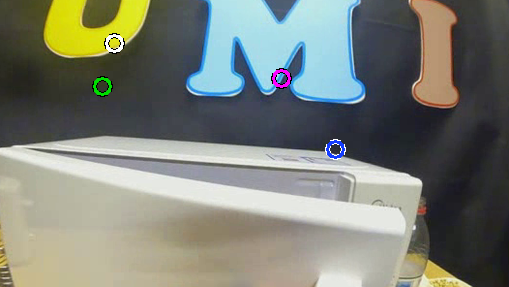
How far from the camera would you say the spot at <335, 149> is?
59.9 centimetres
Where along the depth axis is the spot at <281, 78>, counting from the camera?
58.8 centimetres
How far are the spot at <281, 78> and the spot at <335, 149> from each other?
18.6 centimetres
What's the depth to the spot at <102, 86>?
59.2 centimetres
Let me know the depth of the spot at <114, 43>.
58.8 centimetres
